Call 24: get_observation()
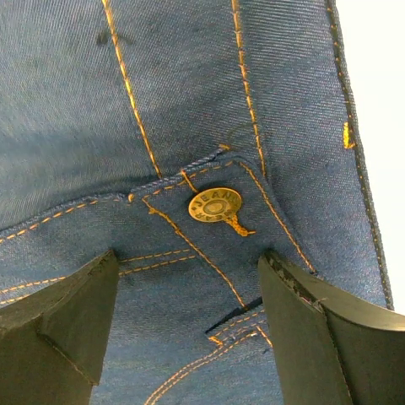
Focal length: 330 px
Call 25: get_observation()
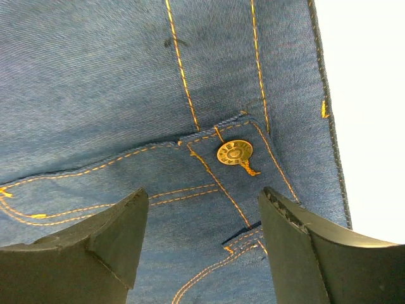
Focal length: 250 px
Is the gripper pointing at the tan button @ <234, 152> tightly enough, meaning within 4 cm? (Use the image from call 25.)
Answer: yep
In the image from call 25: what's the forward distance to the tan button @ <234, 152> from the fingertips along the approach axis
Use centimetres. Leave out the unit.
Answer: 1.4
